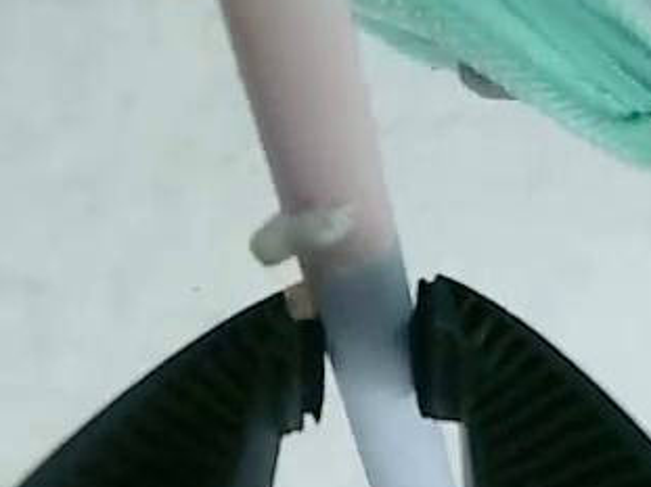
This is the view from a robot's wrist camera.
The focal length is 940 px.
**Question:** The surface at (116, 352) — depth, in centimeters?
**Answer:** About 31.8 centimeters from the camera.

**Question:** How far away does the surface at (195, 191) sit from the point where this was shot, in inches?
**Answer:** Maybe 12.6 inches.

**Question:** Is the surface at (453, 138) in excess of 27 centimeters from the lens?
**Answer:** Yes

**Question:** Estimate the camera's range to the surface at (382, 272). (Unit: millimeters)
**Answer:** Roughly 127 millimeters.

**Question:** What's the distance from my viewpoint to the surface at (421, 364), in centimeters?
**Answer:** About 13.3 centimeters from the camera.

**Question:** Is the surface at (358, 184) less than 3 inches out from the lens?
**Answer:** No

